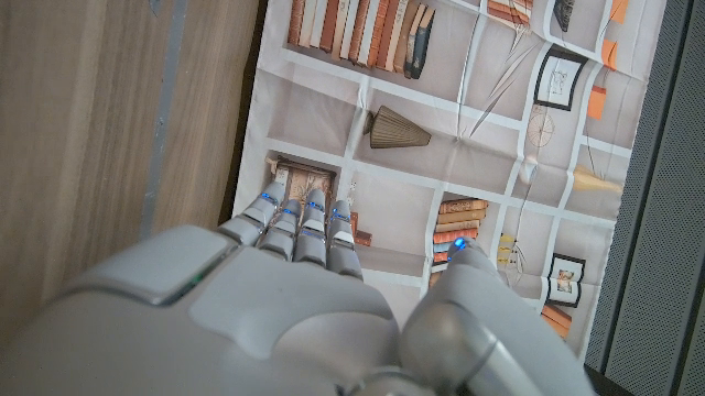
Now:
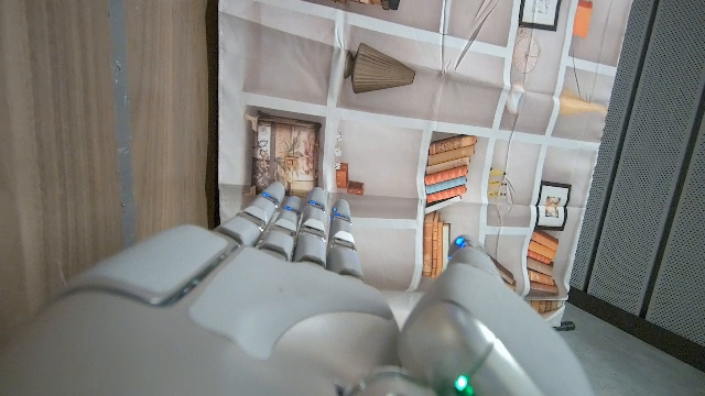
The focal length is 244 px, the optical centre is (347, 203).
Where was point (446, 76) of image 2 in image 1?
[461, 142]
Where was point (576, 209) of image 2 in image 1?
[591, 287]
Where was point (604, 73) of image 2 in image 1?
[618, 154]
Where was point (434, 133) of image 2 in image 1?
[446, 193]
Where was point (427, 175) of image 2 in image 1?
[436, 233]
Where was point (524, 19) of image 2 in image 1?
[539, 97]
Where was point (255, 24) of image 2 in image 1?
[287, 81]
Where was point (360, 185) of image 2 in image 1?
[368, 236]
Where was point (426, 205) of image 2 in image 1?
[433, 264]
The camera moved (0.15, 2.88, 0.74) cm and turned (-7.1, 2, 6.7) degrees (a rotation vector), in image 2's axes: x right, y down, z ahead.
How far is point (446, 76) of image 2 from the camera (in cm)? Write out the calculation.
Match in image 1: (461, 142)
Lens distortion: small, but non-square pixels can throw off triangulation
Depth ≈ 47.3 cm
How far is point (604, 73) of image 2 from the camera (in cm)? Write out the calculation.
Match in image 1: (618, 154)
Lens distortion: small, but non-square pixels can throw off triangulation
Depth ≈ 55.2 cm
